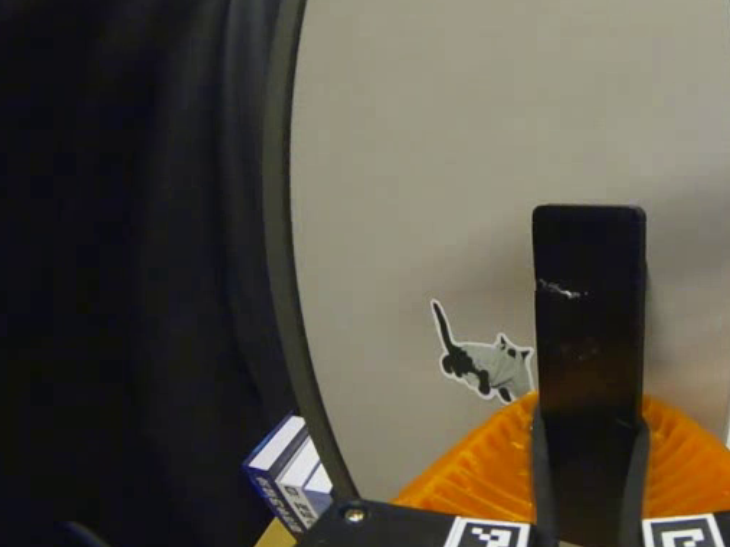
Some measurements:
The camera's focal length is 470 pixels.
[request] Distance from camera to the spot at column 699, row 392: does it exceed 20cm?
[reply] No.
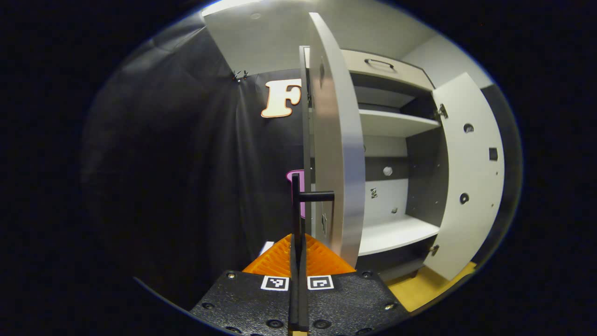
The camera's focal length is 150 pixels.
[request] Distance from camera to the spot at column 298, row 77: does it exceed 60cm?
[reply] Yes.
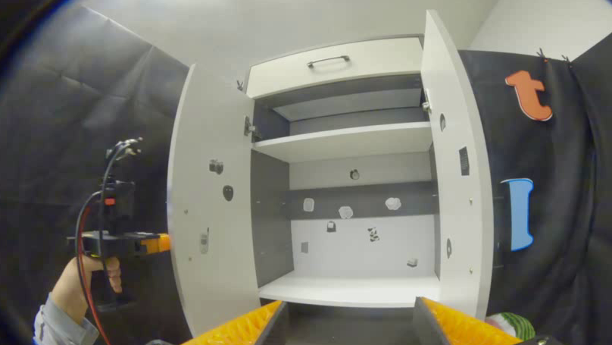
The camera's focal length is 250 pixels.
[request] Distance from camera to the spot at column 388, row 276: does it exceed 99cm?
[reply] No.
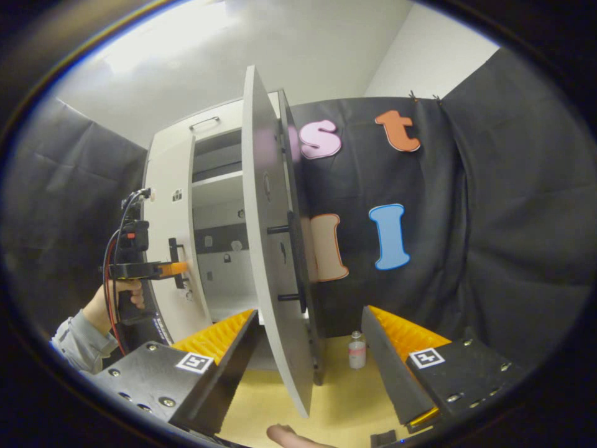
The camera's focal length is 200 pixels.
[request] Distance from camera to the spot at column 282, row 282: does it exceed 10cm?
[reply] Yes.
